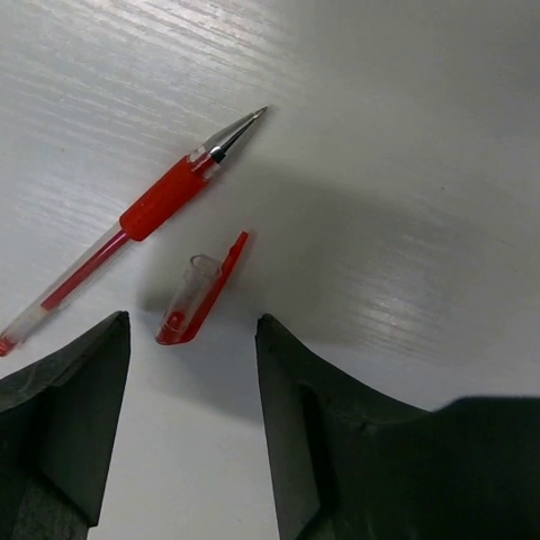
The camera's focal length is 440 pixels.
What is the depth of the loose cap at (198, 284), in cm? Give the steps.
Actual size ~ 1.2 cm
Edge pixels: (186, 278), (218, 296)
Size in pixels = sqrt((218 - 186)**2 + (296 - 278)**2) = 37 px
Depth = focal length * actual size / size in pixels = 440 * 1.2 / 37 = 14.3 cm
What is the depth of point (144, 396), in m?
0.176
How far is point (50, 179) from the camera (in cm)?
14.0
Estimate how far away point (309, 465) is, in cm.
6.7
